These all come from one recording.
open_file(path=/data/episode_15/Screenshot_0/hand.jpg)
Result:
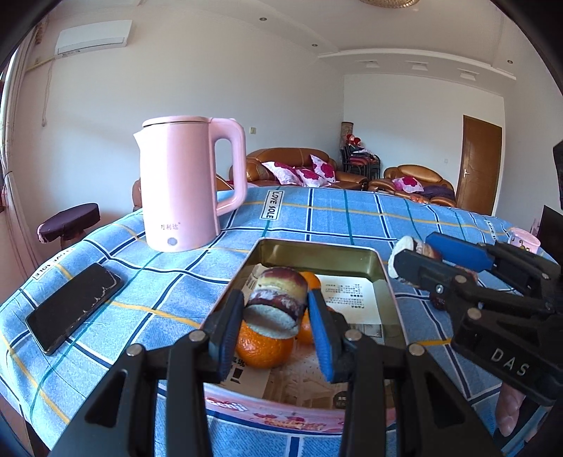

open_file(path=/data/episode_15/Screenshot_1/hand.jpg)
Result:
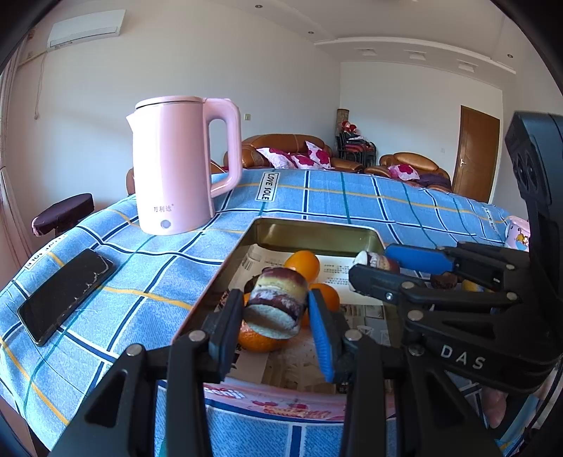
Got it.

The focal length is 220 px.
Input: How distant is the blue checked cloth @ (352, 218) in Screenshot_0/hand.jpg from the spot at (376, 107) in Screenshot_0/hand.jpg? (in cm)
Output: 443.9 centimetres
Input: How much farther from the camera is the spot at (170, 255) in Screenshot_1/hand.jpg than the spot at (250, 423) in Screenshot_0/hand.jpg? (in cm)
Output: 13.7 centimetres
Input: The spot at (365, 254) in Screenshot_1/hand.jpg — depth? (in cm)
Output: 14.7 centimetres
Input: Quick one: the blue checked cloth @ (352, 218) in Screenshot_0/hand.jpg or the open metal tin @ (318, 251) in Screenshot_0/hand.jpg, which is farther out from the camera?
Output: the blue checked cloth
